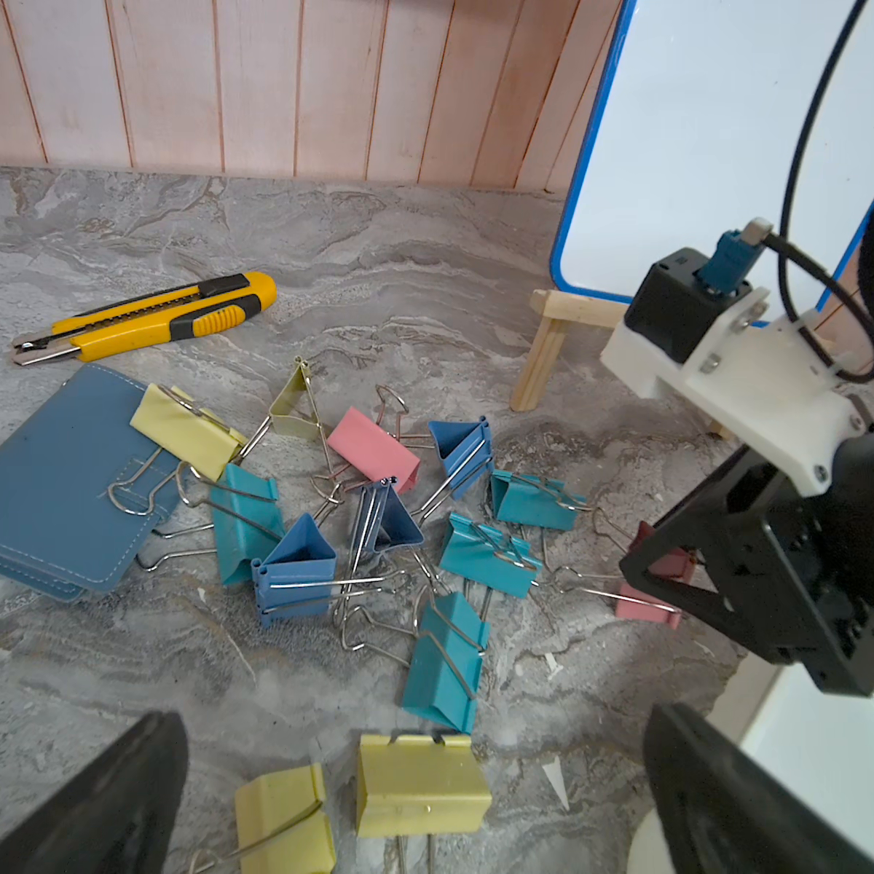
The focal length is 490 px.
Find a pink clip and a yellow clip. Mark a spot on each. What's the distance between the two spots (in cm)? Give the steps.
Pink clip: at (363, 441), depth ≈ 27.4 cm
Yellow clip: at (421, 793), depth ≈ 19.0 cm
Difference in the image plane ≈ 13.2 cm
Depth difference = 27.4 - 19.0 = 8.4 cm
Distance = √(difference in the image plane² + depth difference²) = √(13.2² + 8.4²) = 15.6 cm
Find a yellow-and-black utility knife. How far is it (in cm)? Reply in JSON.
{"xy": [188, 311], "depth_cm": 30.4}
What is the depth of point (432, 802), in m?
0.189
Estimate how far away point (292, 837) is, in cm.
17.6
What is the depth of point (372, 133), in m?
0.496
